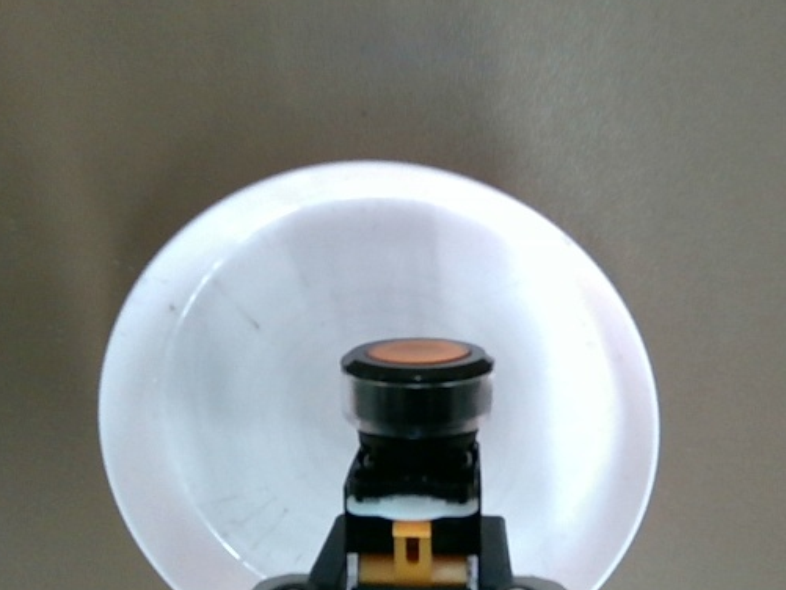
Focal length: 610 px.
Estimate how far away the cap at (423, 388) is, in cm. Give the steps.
Physical size ≈ 3.2 cm
Endpoints: (345, 388), (490, 388)
Size in the image = 490 − 345 = 145 px
Depth = focal length × physical size / size in the image = 610 × 3.2 / 145 = 13.5 cm
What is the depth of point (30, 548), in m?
0.233
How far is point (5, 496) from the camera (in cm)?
22.8
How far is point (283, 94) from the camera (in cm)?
19.1
